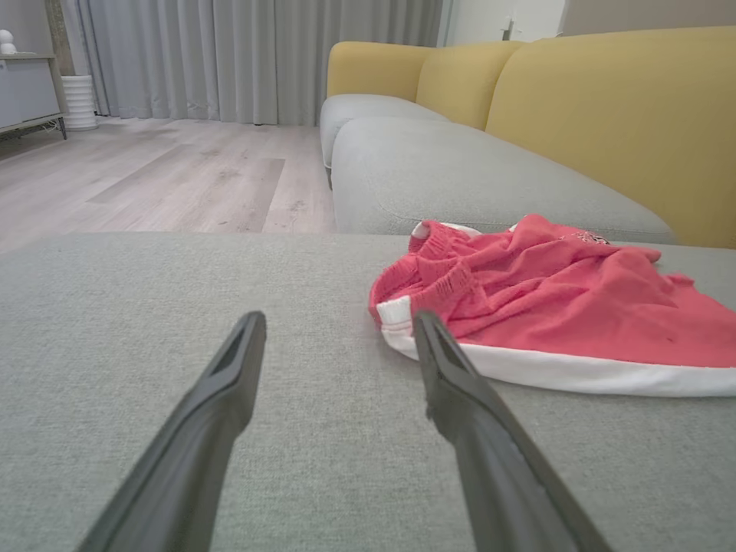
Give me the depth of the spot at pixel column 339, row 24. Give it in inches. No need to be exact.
122 inches

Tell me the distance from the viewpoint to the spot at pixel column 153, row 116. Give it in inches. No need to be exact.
126 inches

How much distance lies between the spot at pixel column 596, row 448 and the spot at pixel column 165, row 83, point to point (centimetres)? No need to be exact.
388 centimetres

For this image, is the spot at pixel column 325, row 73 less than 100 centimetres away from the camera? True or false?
false

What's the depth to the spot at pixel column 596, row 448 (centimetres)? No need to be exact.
19 centimetres

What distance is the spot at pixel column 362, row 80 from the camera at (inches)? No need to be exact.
101 inches

